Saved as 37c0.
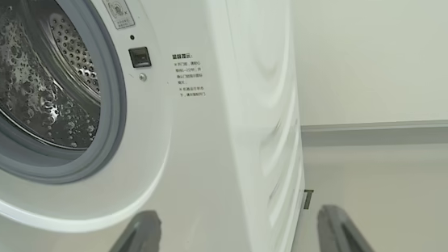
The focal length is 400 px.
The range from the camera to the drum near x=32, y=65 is 65.8 cm.
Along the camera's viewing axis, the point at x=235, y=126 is 45.4 cm out.
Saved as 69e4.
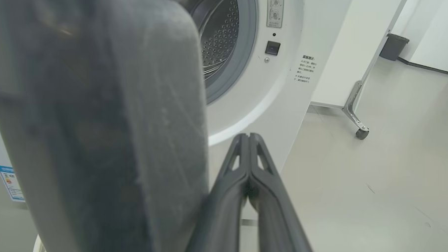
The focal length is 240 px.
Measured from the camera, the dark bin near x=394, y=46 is 289.4 cm away.
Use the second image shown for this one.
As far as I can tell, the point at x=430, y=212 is 80.9 cm from the camera.
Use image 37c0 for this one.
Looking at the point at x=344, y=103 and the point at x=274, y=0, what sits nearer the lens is the point at x=274, y=0.
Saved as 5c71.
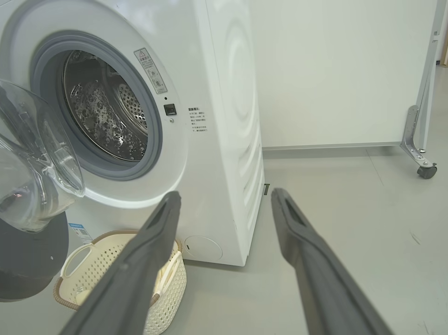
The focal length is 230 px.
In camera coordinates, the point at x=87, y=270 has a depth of 62.8 cm.
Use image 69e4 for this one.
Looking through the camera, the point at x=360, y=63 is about 110.6 cm away.
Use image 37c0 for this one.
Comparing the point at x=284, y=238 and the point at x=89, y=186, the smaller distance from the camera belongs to the point at x=89, y=186.
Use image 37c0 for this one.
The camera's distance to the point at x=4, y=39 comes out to 64.5 cm.
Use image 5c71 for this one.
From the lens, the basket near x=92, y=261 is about 64.5 cm away.
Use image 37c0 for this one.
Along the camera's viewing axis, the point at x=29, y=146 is 61.1 cm out.
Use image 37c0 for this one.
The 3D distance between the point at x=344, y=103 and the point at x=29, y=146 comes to 77.8 cm.
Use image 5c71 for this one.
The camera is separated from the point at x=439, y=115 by 128.6 cm.
